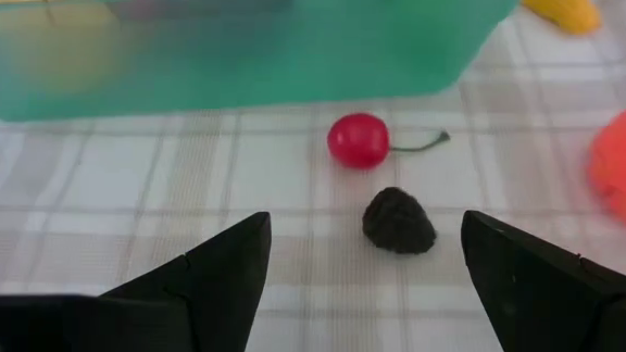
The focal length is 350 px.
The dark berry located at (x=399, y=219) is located 1.1 inches from the end effector's fingertips.
